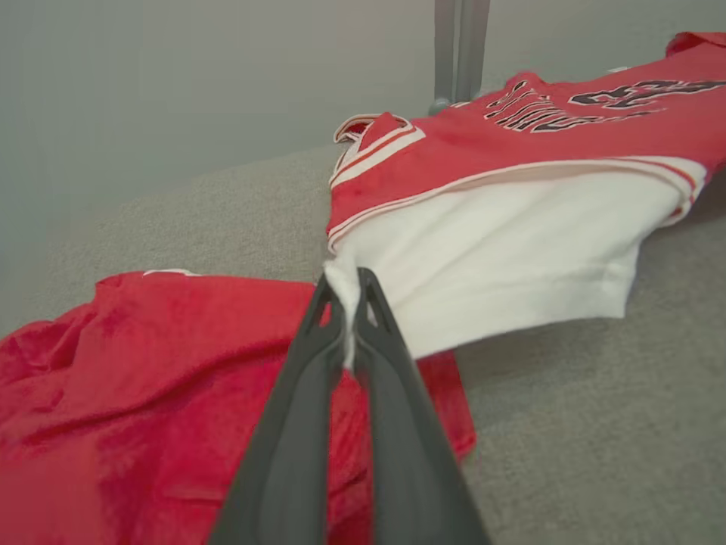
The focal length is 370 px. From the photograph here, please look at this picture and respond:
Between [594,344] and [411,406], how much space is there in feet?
0.436

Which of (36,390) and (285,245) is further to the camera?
(285,245)

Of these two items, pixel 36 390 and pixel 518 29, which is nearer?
pixel 36 390

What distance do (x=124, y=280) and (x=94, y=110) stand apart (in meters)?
0.475

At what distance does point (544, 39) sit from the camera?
58.6cm

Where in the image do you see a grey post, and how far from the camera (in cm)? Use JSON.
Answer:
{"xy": [466, 46], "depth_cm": 57.0}

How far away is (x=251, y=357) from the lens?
0.154 metres

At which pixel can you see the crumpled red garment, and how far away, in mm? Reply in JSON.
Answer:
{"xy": [116, 393], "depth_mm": 143}

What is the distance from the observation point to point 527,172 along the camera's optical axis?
168 millimetres

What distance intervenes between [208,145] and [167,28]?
0.572ft

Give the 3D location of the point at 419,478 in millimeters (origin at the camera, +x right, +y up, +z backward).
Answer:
(8, -31, -57)

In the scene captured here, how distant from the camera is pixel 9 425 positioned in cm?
13.4

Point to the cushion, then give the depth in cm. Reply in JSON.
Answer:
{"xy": [646, 393], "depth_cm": 15.0}

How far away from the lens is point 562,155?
18.1 centimetres

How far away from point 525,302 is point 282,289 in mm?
101

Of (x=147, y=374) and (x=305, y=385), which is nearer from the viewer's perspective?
(x=305, y=385)

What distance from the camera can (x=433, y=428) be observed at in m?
0.064

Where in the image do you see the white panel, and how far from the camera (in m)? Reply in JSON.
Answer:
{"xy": [496, 256], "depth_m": 0.144}

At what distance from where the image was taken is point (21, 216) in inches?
23.51

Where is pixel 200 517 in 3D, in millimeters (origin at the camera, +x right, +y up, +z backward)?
(-57, -87, -128)

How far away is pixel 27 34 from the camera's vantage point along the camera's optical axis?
1.391ft
